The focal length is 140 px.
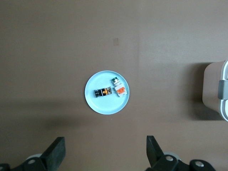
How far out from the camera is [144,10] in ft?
1.83

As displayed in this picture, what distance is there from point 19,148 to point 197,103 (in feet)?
2.66

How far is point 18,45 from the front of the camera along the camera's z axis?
55.4cm

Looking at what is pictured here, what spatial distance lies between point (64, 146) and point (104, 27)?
51.2 cm

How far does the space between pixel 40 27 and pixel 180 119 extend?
0.71 metres

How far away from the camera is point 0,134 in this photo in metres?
0.59

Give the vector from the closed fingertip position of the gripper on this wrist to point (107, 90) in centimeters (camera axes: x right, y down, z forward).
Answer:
(-2.1, -4.8, 39.3)

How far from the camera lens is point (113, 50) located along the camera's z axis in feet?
1.87

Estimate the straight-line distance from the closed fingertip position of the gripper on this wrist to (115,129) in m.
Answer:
0.46

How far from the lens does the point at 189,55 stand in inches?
22.94

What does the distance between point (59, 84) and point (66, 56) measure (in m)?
0.12

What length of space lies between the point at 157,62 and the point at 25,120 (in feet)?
2.02

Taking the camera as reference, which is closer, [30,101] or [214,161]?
[30,101]

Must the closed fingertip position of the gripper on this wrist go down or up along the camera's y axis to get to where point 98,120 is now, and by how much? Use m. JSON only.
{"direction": "down", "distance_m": 0.082}

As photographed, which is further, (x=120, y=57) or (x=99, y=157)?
(x=99, y=157)

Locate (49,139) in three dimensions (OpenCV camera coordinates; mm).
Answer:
(-286, 231, 601)

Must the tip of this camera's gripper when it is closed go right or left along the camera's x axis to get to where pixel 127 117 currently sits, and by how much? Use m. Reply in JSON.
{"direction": "right", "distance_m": 0.065}

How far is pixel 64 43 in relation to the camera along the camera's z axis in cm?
56.0

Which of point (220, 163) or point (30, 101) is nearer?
point (30, 101)

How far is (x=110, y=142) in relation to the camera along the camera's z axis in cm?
61.1

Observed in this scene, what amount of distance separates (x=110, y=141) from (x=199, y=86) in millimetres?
454

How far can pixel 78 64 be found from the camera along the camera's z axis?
57.1cm

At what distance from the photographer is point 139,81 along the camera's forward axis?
23.11 inches

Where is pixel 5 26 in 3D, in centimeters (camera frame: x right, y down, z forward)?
(-43.6, -23.9, 54.6)

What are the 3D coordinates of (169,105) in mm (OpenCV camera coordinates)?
(235, 81, 602)
